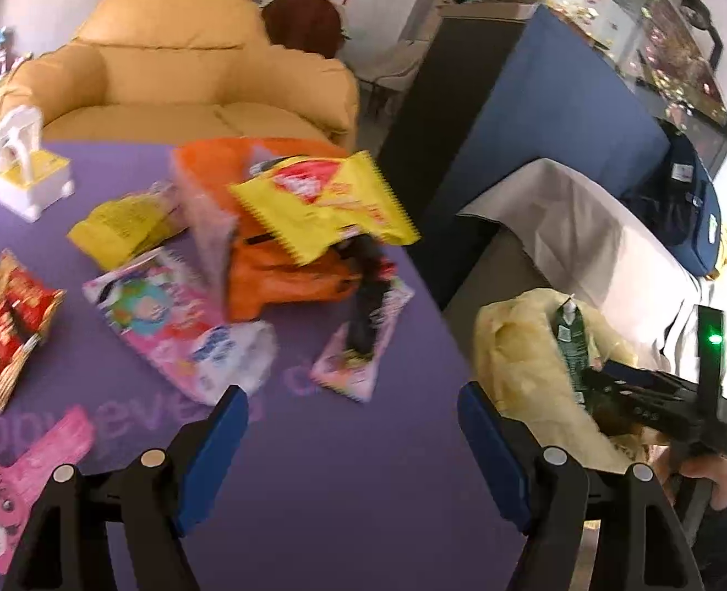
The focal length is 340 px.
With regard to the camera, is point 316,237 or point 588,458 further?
point 588,458

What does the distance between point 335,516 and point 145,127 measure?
0.581 meters

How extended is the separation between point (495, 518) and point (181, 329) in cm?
21.8

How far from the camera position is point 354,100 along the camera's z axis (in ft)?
1.893

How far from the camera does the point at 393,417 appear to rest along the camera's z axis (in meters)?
0.196

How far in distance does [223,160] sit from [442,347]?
0.208 m

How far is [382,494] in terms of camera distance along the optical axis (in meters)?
0.157

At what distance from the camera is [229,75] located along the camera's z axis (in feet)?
2.197

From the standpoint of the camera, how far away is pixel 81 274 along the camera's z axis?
162mm

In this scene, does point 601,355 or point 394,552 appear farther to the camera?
point 601,355

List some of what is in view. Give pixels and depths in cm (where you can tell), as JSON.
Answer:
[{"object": "pink guitar-shaped card", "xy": [19, 483]}, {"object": "bin", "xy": [520, 362], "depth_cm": 25.7}, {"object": "yellow packet", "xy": [327, 208], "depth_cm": 18.1}, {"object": "pink wrapper", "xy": [157, 307], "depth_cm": 16.2}, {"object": "red packet", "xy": [3, 323]}, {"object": "yellow armchair", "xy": [190, 65], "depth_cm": 63.3}]

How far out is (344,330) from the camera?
222 millimetres

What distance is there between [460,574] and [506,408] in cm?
14.2

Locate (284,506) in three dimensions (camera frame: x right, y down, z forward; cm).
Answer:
(-3.6, 9.8, 13.3)

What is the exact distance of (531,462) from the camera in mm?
69

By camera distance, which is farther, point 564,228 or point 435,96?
point 435,96

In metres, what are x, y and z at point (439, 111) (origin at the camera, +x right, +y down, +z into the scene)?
(0.172, -0.408, 0.661)

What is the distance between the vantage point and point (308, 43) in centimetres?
152.0
